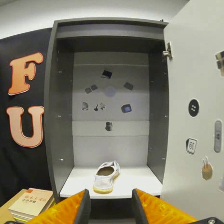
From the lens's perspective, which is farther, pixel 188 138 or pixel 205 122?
pixel 188 138

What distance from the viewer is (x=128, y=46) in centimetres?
57.9

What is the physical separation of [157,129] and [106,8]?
116.8cm

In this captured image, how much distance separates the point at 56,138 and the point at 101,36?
0.39 meters

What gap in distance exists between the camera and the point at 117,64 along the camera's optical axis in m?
0.71

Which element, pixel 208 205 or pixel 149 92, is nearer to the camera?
pixel 208 205

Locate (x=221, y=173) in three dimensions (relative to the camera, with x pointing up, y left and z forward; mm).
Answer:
(-104, -171, 184)

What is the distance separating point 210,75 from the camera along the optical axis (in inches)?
8.99

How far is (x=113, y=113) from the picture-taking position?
70.2 cm

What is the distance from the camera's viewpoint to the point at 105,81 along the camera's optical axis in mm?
712

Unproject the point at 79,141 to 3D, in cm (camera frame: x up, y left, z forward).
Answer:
(-14.8, 14.4, 68.4)

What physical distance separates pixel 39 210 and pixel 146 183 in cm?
47.5

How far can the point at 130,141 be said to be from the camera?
69.1cm

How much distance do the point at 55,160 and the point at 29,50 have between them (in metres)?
0.90

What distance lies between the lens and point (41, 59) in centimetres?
89.4

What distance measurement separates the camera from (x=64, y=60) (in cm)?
52.6

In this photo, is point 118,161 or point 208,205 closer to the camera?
point 208,205

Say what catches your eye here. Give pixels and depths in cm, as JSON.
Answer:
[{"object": "white shoe", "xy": [106, 176], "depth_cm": 45.4}, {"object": "grey shoe cabinet", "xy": [59, 105], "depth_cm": 49.5}]
